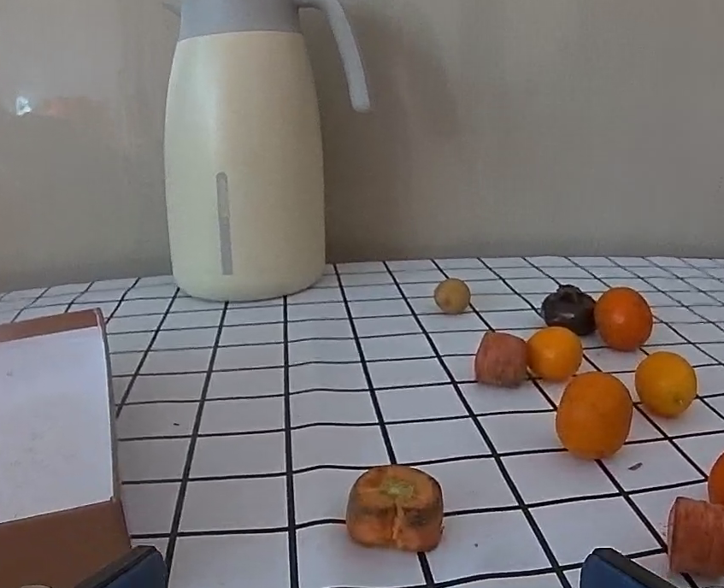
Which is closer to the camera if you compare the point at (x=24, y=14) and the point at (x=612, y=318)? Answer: It's the point at (x=612, y=318).
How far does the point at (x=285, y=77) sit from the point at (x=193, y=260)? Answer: About 16.6cm apart.
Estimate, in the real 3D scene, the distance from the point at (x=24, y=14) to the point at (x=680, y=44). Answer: Roughly 71.3cm.
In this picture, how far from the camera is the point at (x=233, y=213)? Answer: Close to 49.4cm.
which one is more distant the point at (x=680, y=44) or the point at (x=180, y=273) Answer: The point at (x=680, y=44), by depth.
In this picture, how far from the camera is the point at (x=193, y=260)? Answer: Maybe 51.4cm.
